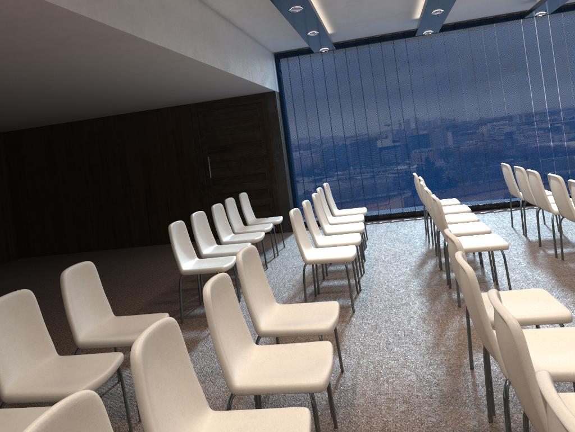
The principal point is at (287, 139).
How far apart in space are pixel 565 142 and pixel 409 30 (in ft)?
10.1

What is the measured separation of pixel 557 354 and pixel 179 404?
160cm

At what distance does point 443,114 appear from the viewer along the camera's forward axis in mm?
8218

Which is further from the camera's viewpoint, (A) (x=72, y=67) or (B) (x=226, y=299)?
(A) (x=72, y=67)

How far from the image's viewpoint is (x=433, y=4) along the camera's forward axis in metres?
5.82

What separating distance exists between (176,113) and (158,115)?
0.34 m

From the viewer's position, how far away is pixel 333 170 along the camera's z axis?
28.2ft

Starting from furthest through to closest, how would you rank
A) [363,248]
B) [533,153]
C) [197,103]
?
[197,103] > [533,153] > [363,248]

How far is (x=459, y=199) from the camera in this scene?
8198 mm

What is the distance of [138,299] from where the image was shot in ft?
18.1

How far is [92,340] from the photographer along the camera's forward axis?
301 cm

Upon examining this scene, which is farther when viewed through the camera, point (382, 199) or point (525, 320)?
point (382, 199)

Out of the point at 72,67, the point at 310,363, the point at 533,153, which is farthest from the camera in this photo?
the point at 533,153

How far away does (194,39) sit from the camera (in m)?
4.92

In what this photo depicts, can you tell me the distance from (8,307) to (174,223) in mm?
2180

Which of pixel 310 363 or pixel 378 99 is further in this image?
pixel 378 99

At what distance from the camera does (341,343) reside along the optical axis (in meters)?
3.63

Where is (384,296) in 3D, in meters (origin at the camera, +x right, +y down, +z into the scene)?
(0.89, 1.44, 4.54)

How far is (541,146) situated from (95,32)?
7.09 metres

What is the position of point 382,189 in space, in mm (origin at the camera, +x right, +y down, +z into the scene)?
(1622, 846, 8437)

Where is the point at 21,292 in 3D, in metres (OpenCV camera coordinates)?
(-1.47, 0.84, 2.72)

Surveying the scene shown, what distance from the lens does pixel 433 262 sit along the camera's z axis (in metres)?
5.47

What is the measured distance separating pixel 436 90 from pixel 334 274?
13.6 feet
